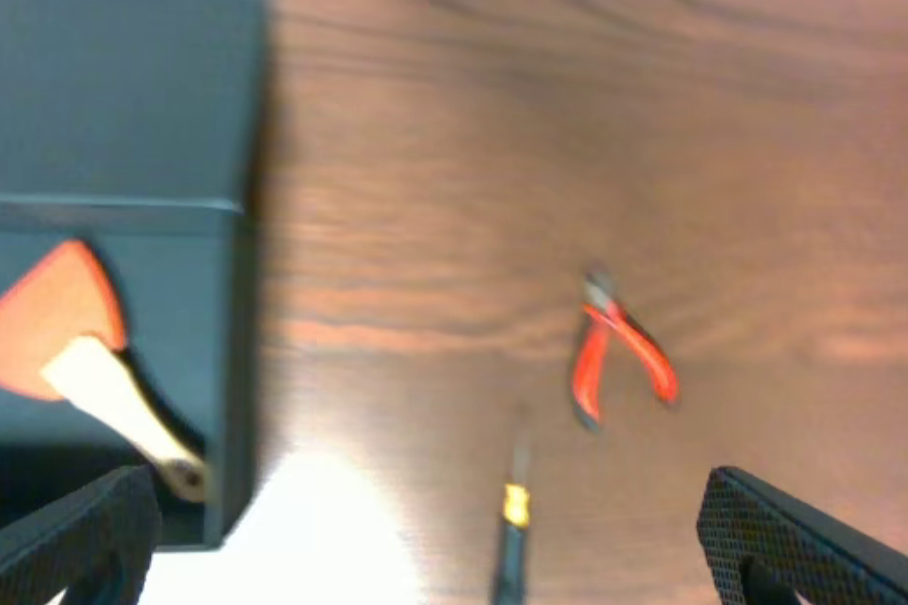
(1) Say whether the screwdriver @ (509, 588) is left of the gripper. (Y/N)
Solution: N.
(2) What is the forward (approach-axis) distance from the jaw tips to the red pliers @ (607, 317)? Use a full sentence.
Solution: Depth-wise, along the approach, the red pliers @ (607, 317) lie in front of the fingers by 28.2 cm.
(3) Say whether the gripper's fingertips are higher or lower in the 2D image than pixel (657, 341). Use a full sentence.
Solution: In the 2D image, the gripper's fingertips appear lower than pixel (657, 341).
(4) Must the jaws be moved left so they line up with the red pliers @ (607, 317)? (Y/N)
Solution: N.
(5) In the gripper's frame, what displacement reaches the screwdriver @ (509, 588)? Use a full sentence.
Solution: In the end effector's own frame, reaching the screwdriver @ (509, 588) takes a move of 5.4 cm to the right, 25.2 cm down and 19.1 cm forward.
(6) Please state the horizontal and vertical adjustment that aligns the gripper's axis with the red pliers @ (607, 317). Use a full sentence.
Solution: To line the gripper up with the red pliers @ (607, 317) in its own frame, it should move 12.4 cm to the right and 9.9 cm down.
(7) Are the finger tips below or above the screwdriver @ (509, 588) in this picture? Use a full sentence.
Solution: The finger tips appear above the screwdriver @ (509, 588) in the picture.
